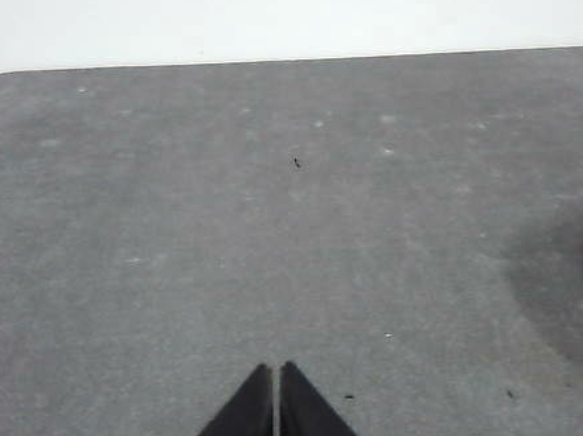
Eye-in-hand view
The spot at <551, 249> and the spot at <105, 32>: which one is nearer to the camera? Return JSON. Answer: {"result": "spot at <551, 249>"}
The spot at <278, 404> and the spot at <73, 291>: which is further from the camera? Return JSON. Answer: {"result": "spot at <73, 291>"}
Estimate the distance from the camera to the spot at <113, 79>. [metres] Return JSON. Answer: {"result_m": 0.660}
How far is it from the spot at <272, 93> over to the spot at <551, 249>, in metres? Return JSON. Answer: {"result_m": 0.336}
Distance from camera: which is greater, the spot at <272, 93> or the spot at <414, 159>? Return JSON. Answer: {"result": "spot at <272, 93>"}
